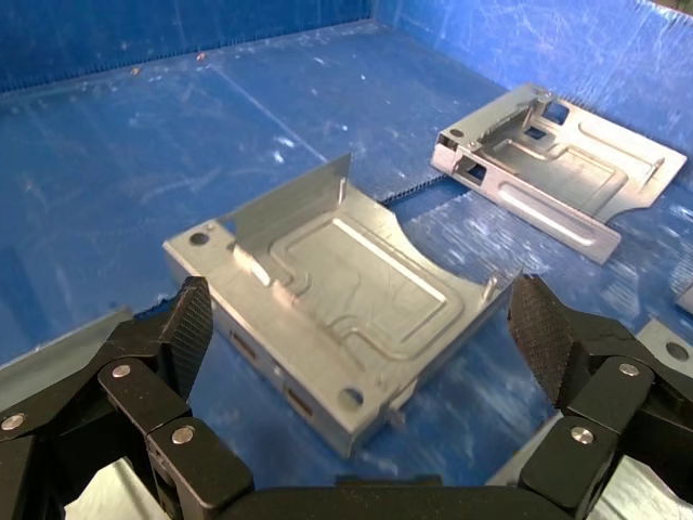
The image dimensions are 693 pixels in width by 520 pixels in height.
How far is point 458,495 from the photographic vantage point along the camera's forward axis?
0.07 meters

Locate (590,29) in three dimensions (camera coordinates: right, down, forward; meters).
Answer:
(0.173, -0.164, 0.340)

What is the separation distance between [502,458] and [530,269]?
0.345 feet

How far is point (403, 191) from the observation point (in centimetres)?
27.8

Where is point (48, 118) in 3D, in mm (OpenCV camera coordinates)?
(-188, -89, 290)

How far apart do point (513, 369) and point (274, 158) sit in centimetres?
18.0

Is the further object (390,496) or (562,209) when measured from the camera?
(562,209)

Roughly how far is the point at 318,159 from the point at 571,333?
20.0 centimetres

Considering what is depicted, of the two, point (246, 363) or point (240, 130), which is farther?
point (240, 130)

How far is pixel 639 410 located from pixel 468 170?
20.7 centimetres

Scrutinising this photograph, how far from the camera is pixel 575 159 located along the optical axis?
32.1 centimetres

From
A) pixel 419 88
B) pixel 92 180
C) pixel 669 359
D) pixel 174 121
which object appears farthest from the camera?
pixel 419 88

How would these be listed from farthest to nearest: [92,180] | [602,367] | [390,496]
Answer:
[92,180], [602,367], [390,496]

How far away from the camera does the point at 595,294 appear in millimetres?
235

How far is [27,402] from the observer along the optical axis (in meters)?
0.10

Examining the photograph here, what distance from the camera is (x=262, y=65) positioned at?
0.37m

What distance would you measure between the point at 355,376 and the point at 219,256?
76 millimetres

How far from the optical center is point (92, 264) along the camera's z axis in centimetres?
21.4

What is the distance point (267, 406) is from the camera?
0.17 m

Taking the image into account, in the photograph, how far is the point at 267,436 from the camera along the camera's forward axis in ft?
0.55

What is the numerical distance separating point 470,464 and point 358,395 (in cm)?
5.1

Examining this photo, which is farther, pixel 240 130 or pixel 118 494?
pixel 240 130

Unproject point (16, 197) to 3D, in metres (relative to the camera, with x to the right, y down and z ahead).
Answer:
(-0.172, -0.032, 0.239)
